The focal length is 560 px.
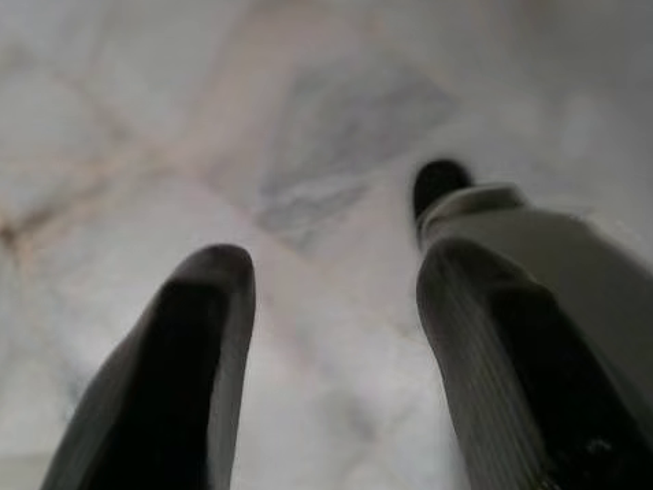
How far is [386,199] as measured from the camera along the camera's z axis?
0.654 meters

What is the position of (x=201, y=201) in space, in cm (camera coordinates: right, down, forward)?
(-15.4, -5.4, 68.2)

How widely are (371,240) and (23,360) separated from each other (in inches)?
20.44

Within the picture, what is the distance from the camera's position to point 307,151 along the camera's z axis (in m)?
0.656

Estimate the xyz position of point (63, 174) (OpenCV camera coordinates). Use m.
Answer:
(-0.340, -0.091, 0.701)

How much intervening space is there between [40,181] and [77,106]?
11.3cm

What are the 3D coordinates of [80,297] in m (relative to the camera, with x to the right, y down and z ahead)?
(-0.327, 0.070, 0.728)

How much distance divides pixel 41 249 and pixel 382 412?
0.493 m

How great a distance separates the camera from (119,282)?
0.713 metres

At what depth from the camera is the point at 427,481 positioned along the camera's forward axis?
28.23 inches

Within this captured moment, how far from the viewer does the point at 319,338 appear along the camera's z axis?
69.8cm

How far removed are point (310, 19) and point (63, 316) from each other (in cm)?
50.1

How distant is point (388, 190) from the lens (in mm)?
652

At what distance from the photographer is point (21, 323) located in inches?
29.83

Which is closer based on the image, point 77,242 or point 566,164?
point 566,164

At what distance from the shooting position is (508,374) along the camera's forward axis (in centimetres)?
6.7

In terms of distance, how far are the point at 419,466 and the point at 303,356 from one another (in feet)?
0.658

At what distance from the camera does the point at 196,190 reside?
0.680 metres

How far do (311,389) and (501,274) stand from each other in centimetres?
65.7

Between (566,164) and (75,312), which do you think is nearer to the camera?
(566,164)

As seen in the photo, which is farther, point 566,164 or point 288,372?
point 288,372
